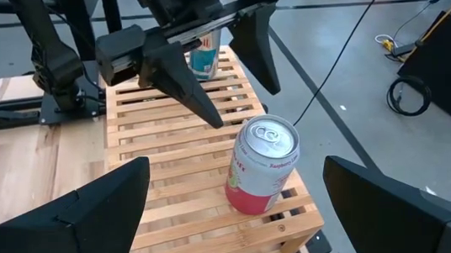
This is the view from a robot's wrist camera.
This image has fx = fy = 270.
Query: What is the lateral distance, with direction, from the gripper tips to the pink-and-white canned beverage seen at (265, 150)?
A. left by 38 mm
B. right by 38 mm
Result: B.
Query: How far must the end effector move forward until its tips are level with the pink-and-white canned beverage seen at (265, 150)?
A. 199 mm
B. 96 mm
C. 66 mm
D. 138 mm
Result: D.
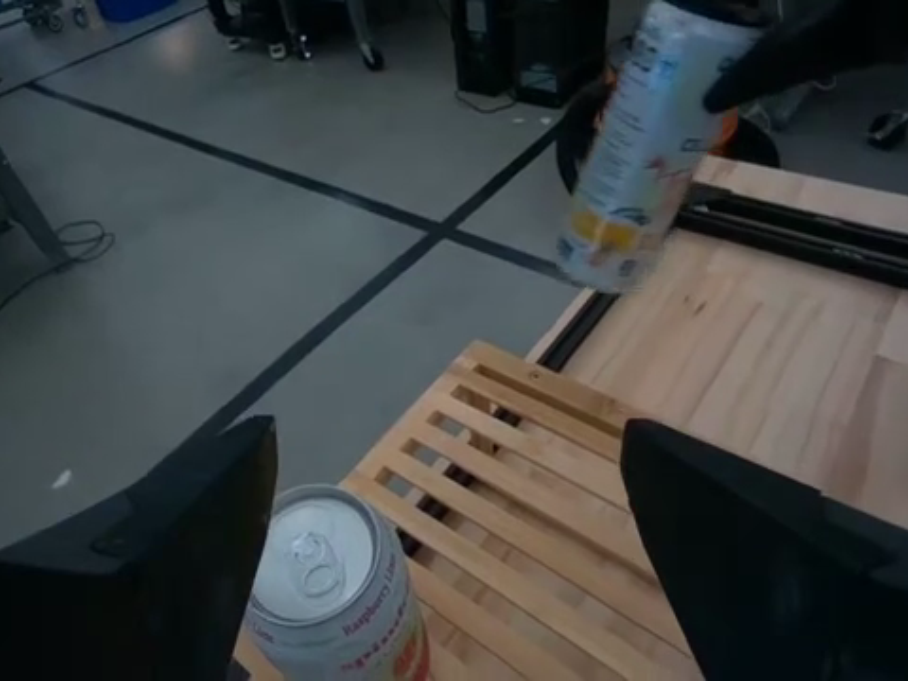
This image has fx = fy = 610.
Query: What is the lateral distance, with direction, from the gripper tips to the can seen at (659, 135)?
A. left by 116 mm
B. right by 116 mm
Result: B.
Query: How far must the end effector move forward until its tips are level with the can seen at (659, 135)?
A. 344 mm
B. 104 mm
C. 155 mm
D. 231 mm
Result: D.
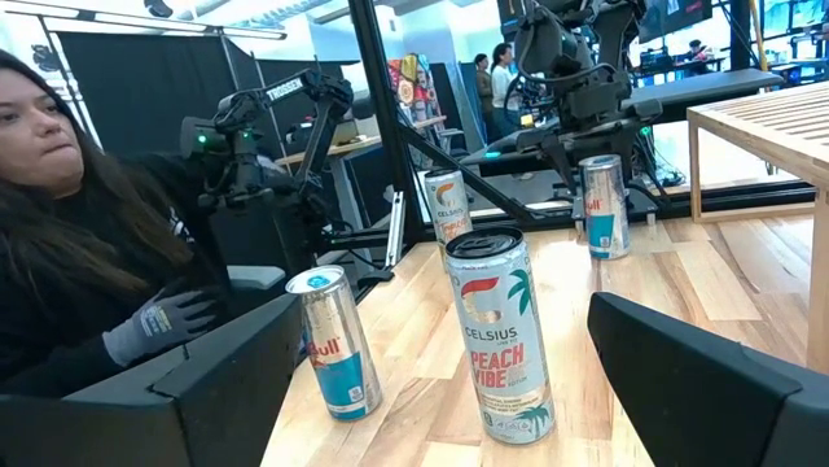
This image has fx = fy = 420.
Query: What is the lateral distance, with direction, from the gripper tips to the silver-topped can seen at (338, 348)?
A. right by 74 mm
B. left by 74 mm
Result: B.
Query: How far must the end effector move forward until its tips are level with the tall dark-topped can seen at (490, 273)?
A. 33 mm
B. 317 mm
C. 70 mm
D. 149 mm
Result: D.
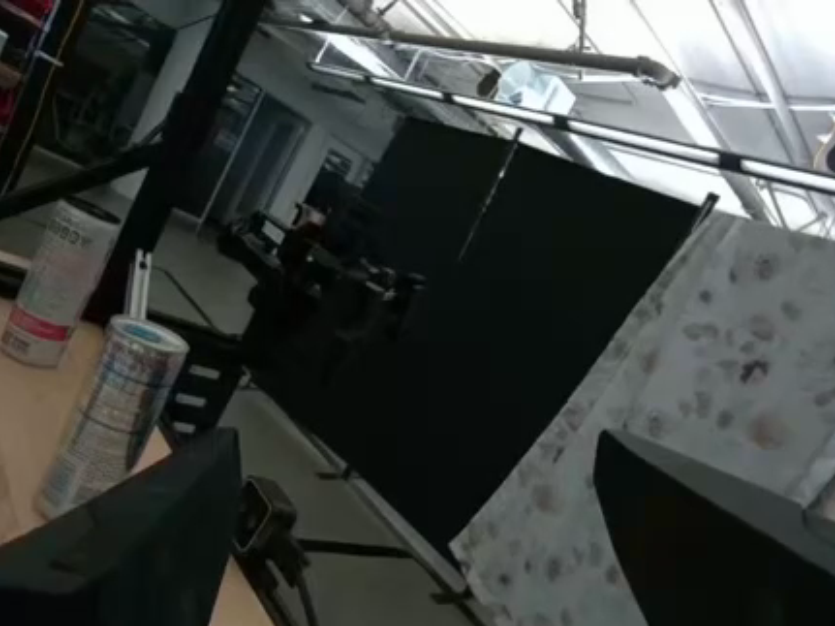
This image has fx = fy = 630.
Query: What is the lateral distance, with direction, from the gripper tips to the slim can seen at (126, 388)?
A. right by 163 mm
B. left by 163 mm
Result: B.
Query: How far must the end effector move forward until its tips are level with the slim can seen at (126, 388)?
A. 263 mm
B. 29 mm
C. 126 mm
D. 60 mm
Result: A.
